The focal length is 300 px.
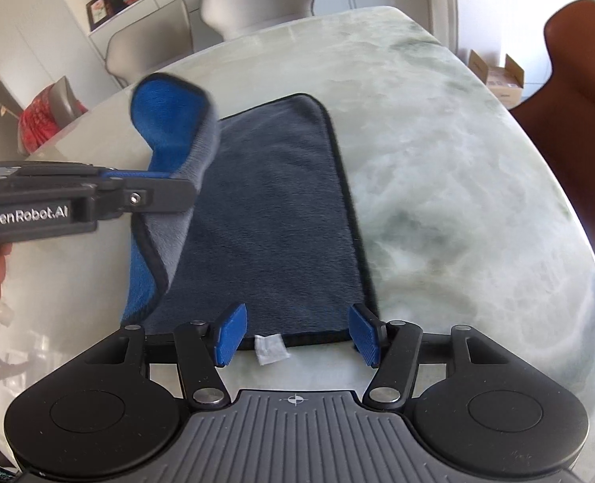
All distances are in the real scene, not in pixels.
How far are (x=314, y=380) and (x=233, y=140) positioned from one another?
0.257 m

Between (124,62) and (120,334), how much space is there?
4.580ft

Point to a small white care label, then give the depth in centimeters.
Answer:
(271, 349), 18.9 centimeters

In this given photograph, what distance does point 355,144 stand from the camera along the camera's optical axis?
0.273 metres

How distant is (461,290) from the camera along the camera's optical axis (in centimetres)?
18.0

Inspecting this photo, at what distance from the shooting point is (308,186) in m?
0.251

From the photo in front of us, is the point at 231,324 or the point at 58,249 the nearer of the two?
the point at 231,324

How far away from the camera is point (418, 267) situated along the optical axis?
0.197 m

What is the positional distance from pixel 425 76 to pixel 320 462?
40.0 cm

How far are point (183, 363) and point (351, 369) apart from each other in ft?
0.437

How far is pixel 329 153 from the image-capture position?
265mm

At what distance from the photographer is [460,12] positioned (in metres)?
0.800

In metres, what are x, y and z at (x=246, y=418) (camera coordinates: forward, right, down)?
(0.050, -0.010, 0.035)

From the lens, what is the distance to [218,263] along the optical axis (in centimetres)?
23.4

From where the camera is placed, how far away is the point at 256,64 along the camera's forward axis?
1.427 feet

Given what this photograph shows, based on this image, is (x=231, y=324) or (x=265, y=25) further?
(x=265, y=25)

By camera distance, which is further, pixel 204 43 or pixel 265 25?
pixel 204 43

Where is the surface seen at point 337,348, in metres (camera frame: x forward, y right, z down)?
(0.184, 0.026, 0.070)

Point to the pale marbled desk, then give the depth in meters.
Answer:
[455,177], 0.226 meters
